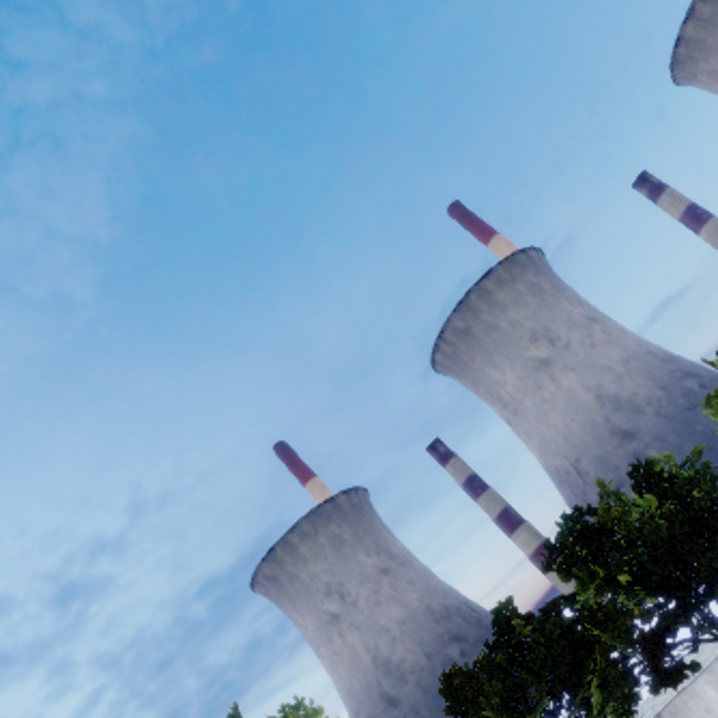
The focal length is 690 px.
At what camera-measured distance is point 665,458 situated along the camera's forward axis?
1833cm

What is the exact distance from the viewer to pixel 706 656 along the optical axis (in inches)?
1261

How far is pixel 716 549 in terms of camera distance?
57.3 feet

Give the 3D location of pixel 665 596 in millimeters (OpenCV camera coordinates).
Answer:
(7720, 5953, 16307)

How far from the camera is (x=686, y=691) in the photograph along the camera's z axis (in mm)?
12529

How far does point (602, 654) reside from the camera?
16420 mm

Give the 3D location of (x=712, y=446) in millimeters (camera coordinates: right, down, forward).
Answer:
(41259, 10175, 74959)

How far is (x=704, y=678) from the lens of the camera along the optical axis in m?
12.4

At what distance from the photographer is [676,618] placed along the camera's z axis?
1543cm

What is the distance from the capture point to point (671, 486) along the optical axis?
18.2 metres

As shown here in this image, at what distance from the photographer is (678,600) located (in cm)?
1632
